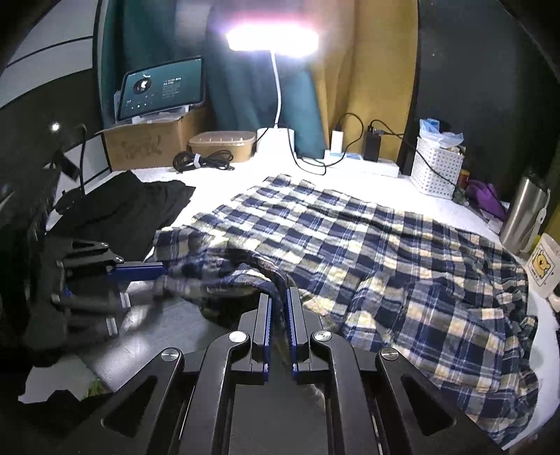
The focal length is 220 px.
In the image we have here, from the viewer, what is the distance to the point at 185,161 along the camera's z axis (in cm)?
45.6

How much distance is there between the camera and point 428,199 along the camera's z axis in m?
0.376

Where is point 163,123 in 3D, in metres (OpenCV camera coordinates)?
(-0.263, -0.268, 0.392)

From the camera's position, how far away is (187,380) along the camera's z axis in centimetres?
6.0

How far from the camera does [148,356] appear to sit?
5.79 inches

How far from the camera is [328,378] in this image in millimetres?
63

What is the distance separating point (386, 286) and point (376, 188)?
0.291 metres

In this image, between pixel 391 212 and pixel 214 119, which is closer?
pixel 391 212

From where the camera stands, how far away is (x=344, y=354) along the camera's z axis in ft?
0.221

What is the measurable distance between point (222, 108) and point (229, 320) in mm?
555

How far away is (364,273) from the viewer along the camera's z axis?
0.657ft

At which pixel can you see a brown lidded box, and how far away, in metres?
(222, 143), 0.449 metres

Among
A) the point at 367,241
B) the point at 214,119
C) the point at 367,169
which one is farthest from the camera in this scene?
the point at 214,119

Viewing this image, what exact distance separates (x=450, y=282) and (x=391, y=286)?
0.098 m

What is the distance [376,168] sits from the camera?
457 millimetres

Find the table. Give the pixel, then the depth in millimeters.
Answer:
(224, 178), 419 millimeters

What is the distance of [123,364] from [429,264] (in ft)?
1.146

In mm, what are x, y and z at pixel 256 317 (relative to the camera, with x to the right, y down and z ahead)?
(-10, 35, 92)

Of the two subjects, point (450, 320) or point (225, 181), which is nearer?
point (450, 320)
